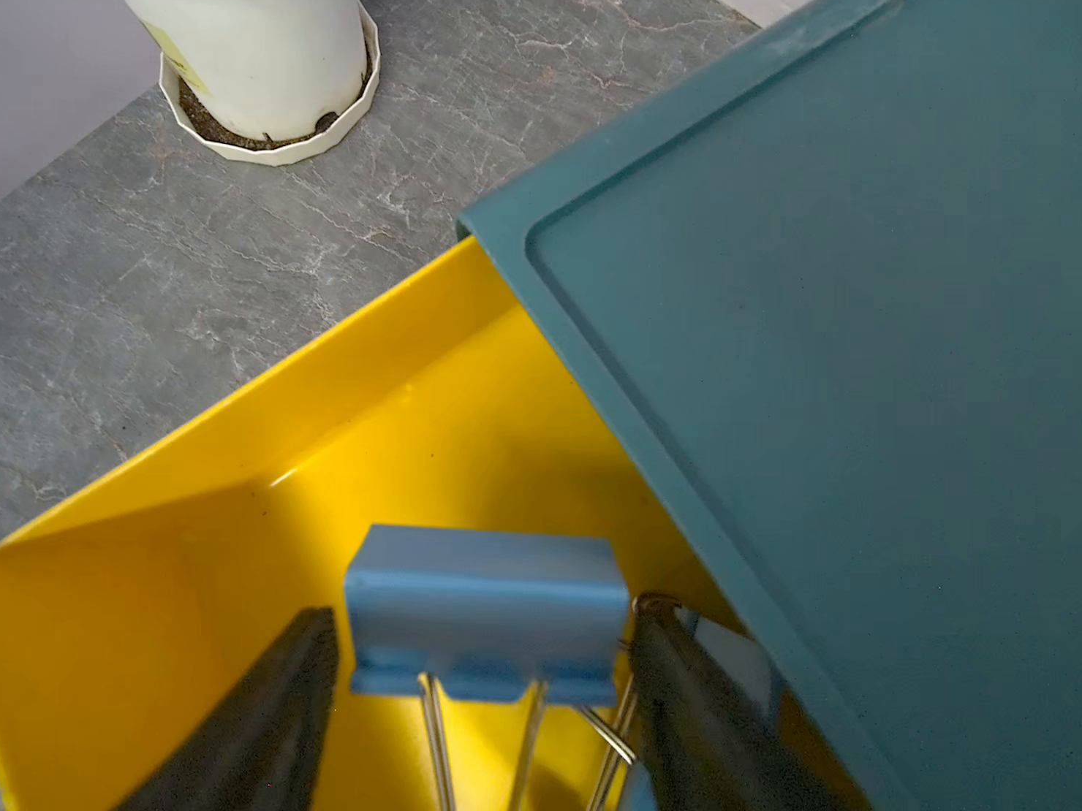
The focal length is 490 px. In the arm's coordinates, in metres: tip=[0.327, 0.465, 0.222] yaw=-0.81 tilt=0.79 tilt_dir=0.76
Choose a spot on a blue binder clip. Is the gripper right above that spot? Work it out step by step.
Blue binder clip: pixel (485, 587)
Going straight down, the gripper lands at: (482, 641)
Offset right in the picture ≈ 0.000 m
Offset up in the picture ≈ 0.009 m
Picture right, in the arm's axes = (cos(yaw), sin(yaw)) = (cos(-0.81), sin(-0.81)) = (0.689, -0.724)
Picture up, in the arm's axes = (-sin(yaw), cos(yaw)) = (0.724, 0.689)
Move = offset right × picture right + offset up × picture up = 0.000 × (0.689, -0.724) + 0.009 × (0.724, 0.689) = (0.007, 0.006) m
Goal = tip + move = (0.327, 0.465) + (0.007, 0.006) = (0.334, 0.471) m
Distance to move = √(0.007² + 0.006²) = 0.009 m
Lined up (within 0.02 m)? 0.009 < 0.02, so yes
